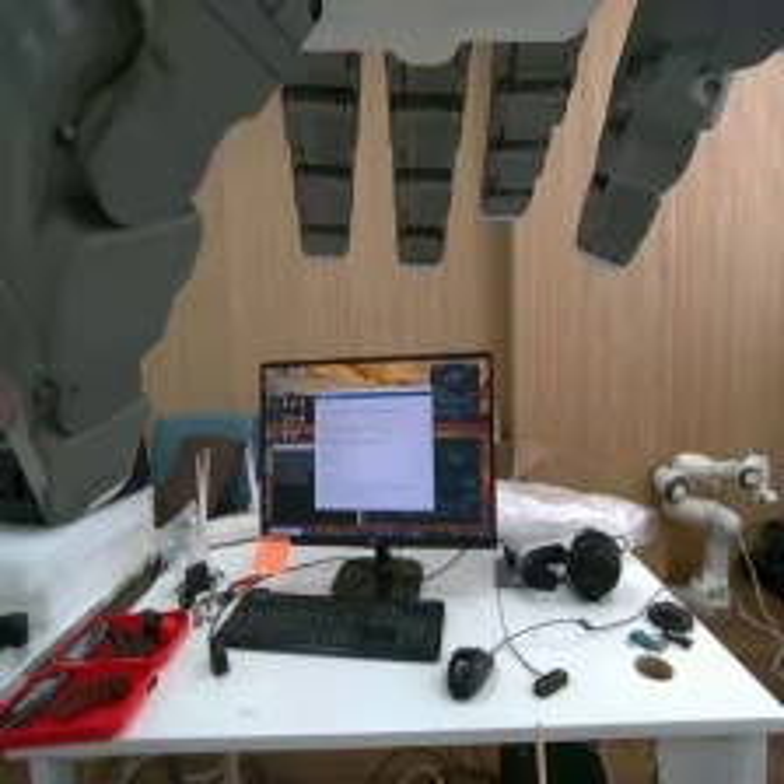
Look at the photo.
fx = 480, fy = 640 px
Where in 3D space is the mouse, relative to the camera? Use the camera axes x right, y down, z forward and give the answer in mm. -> [118, 343, 767]
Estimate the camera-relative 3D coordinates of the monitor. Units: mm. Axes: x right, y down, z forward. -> [-46, 111, 1067]
